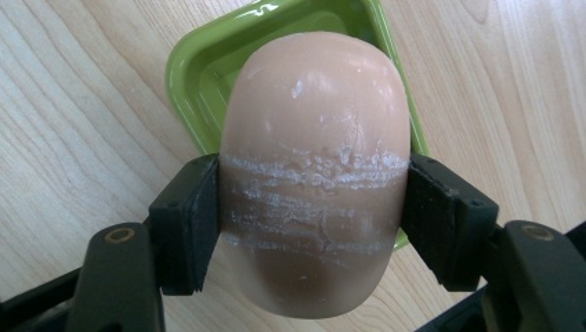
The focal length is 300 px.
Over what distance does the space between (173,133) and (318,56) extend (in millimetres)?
104

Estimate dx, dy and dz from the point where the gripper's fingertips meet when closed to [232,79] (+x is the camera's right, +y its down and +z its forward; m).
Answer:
(-0.038, -0.049, 0.035)

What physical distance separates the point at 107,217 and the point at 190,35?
10.6 cm

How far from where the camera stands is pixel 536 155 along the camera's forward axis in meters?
0.19

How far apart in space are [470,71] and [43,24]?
0.21 metres

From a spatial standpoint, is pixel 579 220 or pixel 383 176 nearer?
pixel 383 176

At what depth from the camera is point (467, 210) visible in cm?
6.6

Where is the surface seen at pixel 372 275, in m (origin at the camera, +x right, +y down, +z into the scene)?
(0.022, 0.031, 0.083)

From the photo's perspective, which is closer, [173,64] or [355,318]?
[173,64]

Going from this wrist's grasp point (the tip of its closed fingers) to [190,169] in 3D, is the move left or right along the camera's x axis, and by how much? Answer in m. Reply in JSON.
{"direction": "left", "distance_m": 0.037}

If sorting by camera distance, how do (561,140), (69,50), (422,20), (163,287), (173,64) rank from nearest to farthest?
(163,287) → (173,64) → (69,50) → (422,20) → (561,140)

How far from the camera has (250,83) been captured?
2.94 inches

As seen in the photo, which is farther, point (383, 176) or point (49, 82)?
point (49, 82)

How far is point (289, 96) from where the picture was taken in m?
0.07

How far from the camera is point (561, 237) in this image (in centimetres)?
6.4

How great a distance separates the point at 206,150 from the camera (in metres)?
0.12

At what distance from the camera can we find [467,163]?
184 mm

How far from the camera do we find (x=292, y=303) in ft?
0.27

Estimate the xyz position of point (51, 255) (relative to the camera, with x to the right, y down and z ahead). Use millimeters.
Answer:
(-125, 47, 155)

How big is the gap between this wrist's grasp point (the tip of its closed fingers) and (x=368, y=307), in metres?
0.13

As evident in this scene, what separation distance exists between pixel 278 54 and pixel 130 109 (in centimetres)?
10.4

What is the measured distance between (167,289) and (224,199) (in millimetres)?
25

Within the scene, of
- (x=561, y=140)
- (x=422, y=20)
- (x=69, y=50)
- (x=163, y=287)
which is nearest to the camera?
(x=163, y=287)

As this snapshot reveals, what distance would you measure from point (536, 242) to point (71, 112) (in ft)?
0.59

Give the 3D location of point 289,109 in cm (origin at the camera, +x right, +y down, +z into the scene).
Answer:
(-0.1, -1.3, 7.0)

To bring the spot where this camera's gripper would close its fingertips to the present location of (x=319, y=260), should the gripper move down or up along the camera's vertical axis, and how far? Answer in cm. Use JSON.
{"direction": "down", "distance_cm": 1.8}

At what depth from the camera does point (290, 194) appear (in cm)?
7.3
